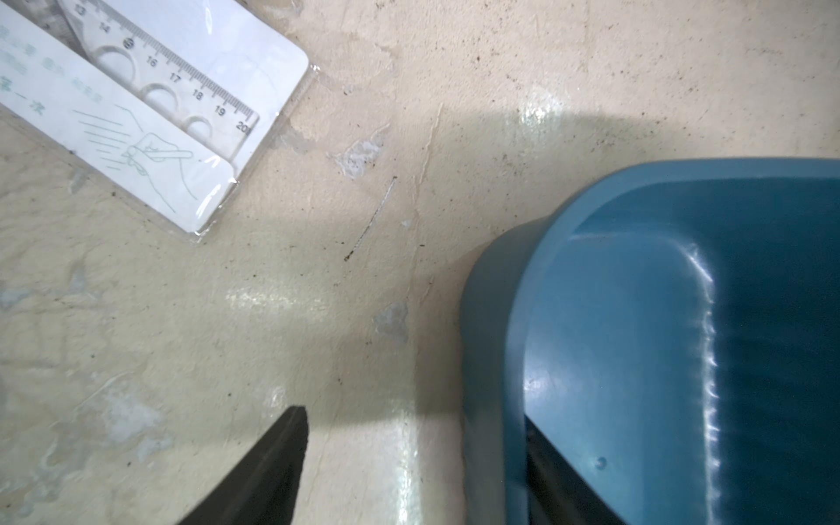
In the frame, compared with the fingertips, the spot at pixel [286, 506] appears lower.
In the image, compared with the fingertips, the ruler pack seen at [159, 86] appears higher.
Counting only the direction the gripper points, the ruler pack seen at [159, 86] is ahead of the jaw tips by 6.0 centimeters.
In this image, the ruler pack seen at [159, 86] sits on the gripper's left.
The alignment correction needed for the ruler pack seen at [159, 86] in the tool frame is 9.3 centimeters to the left and 9.1 centimeters up.
